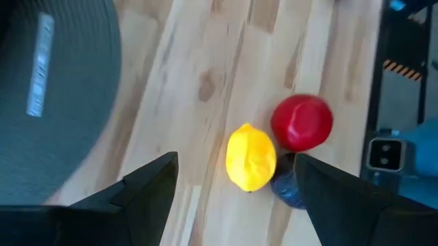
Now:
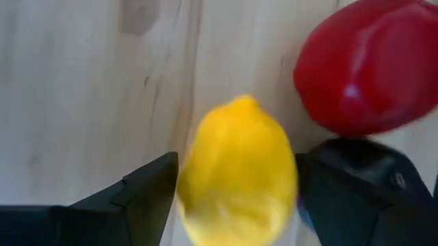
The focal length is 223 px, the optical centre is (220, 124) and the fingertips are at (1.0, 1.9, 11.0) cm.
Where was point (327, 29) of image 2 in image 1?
[283, 104]
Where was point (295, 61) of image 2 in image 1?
[271, 116]
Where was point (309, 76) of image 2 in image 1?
[275, 122]
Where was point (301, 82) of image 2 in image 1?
[272, 124]
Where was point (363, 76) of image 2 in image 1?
[294, 123]
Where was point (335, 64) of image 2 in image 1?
[285, 118]
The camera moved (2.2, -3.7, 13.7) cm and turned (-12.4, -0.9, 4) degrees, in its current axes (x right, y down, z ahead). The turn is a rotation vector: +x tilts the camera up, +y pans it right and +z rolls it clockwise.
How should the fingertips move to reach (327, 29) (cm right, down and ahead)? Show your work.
In image 1: (283, 104)
Lens distortion: small
With the camera's turn undone = (283, 104) rotated by (12.4, 0.9, -4) degrees = (286, 49)
Disparity in x = 286 - 327 = -41 px
Pixels from centre = 286 - 220 = 66 px
Depth = (focal length · move right - pixels from centre · move ahead) / disparity = (223 · 2.2 - 66 · 13.7) / (-41) = (490.6 - 904.2) / (-41) = -413.6 / (-41) = 10.1 cm
Right of the camera = (x - centre x) · depth / focal length = (327 - 220) · 10.1 / 223 = 4.8 cm
Down from the camera = (y - centre y) · depth / focal length = (29 - 124) · 10.1 / 223 = -4.3 cm
Offset = (right, down, depth) - fingertips = (4.8, -4.3, 10.1) - (1.0, 1.9, 11.0) = (3.8, -6.2, -0.9) cm
If I closed now, would that point be between the fingertips? no
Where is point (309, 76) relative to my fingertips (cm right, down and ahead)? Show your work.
In image 1: (275, 122)
Lens distortion: small
With the camera's turn undone = (275, 122) rotated by (12.4, 0.9, -4) degrees = (278, 69)
Disparity in x = 278 - 309 = -31 px
Pixels from centre = 278 - 220 = 58 px
Depth = (focal length · move right - pixels from centre · move ahead) / disparity = (223 · 2.2 - 58 · 13.7) / (-31) = (490.6 - 794.6) / (-31) = -304 / (-31) = 9.8 cm
Right of the camera = (x - centre x) · depth / focal length = (309 - 220) · 9.8 / 223 = 3.9 cm
Down from the camera = (y - centre y) · depth / focal length = (76 - 124) · 9.8 / 223 = -2.1 cm
Offset = (right, down, depth) - fingertips = (3.9, -2.1, 9.8) - (1.0, 1.9, 11.0) = (2.9, -4.0, -1.2) cm
If I closed now, would that point be between the fingertips? no
